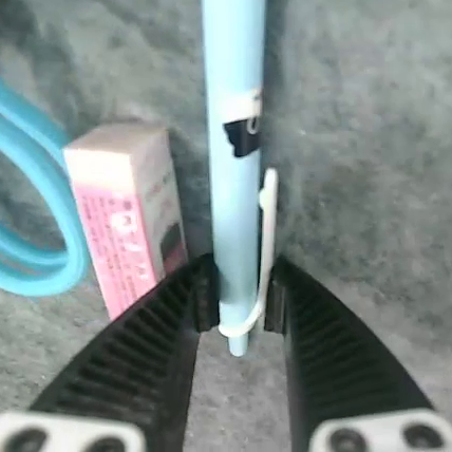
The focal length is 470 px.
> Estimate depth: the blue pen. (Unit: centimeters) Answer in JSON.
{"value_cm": 8.4}
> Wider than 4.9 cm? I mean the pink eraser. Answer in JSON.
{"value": false}
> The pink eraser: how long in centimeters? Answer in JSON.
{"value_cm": 3.8}
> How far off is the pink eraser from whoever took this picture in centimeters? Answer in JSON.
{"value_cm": 9.8}
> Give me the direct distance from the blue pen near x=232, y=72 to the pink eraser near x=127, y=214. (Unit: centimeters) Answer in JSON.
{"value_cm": 3.7}
